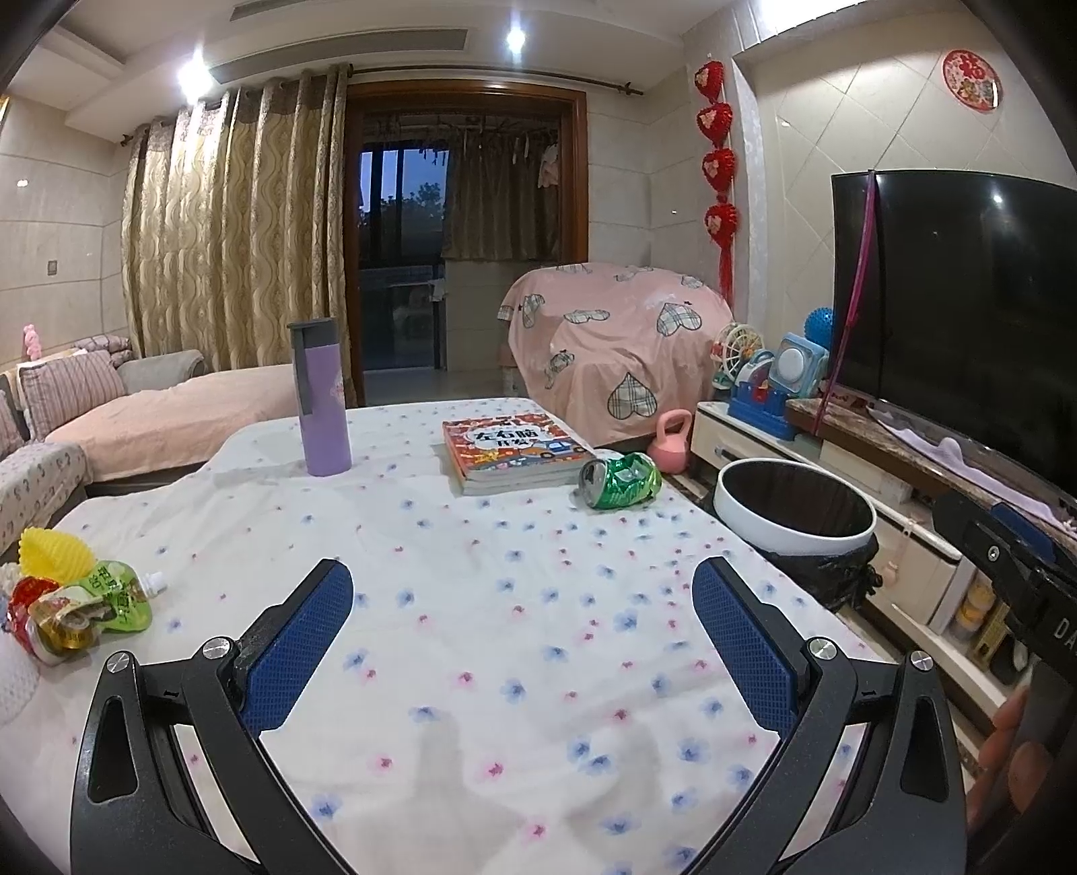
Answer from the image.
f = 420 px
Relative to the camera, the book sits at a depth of 493 millimetres.
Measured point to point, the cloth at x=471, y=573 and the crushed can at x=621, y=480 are 195 millimetres apart.
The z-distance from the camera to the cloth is 330 millimetres.
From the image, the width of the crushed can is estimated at 94 millimetres.
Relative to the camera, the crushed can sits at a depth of 435 millimetres.
